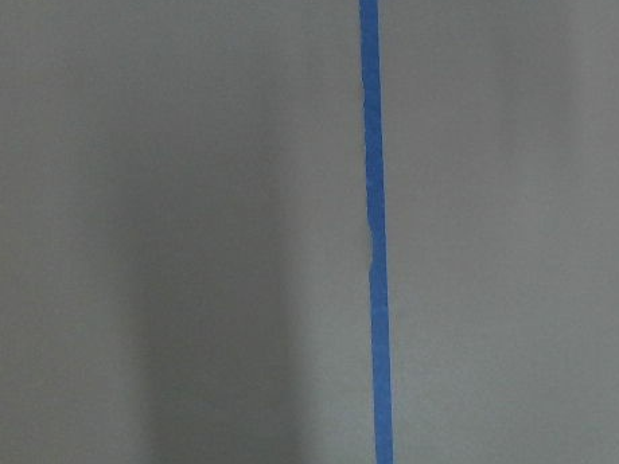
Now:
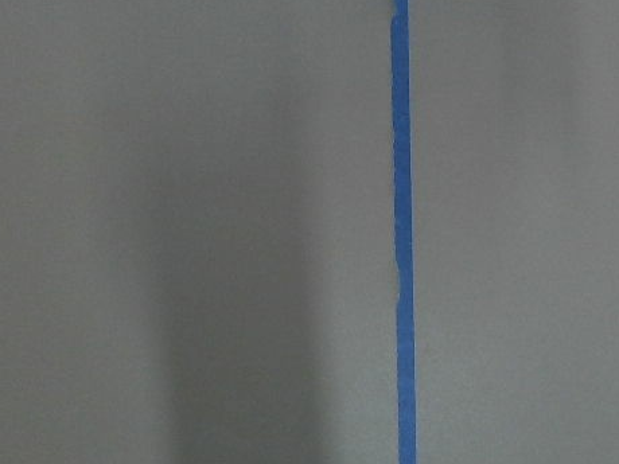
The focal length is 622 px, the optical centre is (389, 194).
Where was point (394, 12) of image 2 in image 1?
out of view
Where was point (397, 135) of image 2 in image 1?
[368, 94]
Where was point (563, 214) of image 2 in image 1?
[538, 174]
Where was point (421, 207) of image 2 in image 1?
[394, 169]
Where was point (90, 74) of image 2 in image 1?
[49, 34]
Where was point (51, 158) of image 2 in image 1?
[10, 122]
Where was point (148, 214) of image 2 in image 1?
[112, 179]
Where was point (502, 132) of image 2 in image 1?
[475, 90]
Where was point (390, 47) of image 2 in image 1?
[360, 3]
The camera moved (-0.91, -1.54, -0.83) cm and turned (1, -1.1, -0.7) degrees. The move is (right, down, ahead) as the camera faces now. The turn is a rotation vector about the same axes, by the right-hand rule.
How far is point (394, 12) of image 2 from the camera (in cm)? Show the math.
Same point in image 1: out of view, so can't triangulate
Depth by eye ≈ 34.0 cm
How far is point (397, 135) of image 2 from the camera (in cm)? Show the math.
Same point in image 1: (368, 94)
Lens distortion: small
With the camera's turn undone = (368, 94) rotated by (-1, 1.1, 0.7) degrees = (381, 105)
Shift in y = 105 - 135 = -30 px
Pixels from centre = 105 - 194 = -89 px
Depth = (focal length · move down - pixels from centre · move ahead) / shift = (622 · (-1.54) - (-89) · (-0.83)) / (-30) = (-957.88 - 73.87) / (-30) = -1031.75 / (-30) = 34.4 cm
